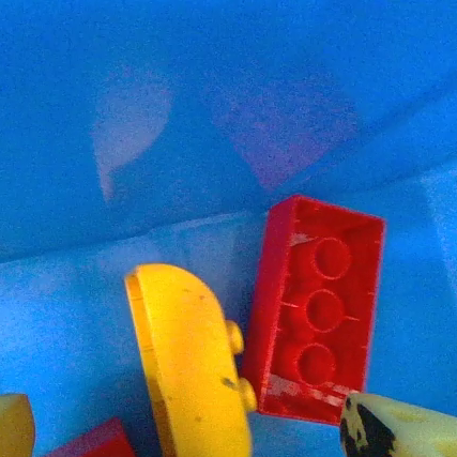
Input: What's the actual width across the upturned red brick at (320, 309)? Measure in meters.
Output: 0.035 meters
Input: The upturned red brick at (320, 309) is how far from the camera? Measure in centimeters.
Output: 12.4 centimeters
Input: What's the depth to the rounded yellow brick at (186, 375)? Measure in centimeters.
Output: 10.3 centimeters
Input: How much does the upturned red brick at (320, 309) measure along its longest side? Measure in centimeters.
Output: 6.3 centimeters
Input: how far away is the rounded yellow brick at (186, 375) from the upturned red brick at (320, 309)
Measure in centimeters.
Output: 4.7 centimeters
